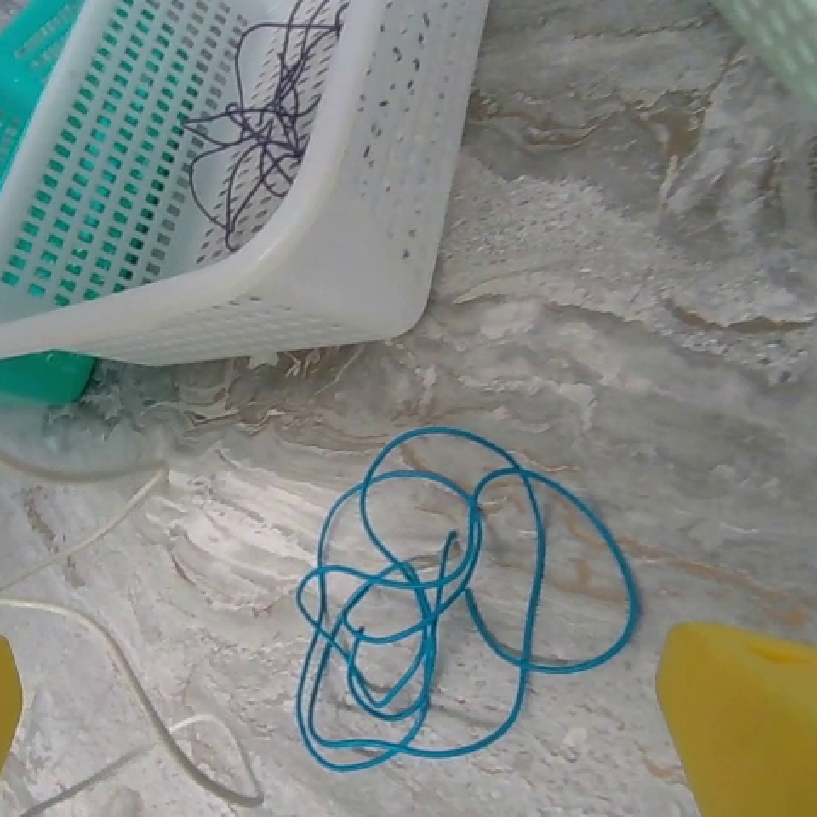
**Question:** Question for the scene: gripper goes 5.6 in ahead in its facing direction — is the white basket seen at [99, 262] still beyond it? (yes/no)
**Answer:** Yes

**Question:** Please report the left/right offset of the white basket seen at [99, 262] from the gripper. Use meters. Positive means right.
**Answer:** -0.13

